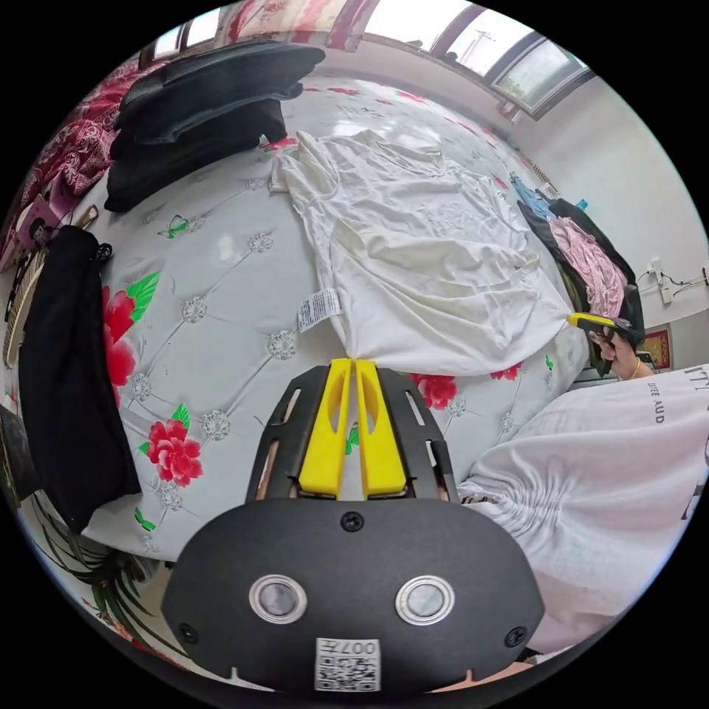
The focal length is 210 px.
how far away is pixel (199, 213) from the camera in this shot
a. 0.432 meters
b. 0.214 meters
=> b. 0.214 meters
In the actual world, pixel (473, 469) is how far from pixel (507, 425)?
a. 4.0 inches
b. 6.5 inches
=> a. 4.0 inches
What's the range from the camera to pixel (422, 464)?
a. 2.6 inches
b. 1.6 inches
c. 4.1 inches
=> a. 2.6 inches
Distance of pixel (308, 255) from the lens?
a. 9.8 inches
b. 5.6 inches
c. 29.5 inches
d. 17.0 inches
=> a. 9.8 inches
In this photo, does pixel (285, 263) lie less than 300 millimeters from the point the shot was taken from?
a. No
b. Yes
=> b. Yes
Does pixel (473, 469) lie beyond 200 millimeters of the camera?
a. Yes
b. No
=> a. Yes
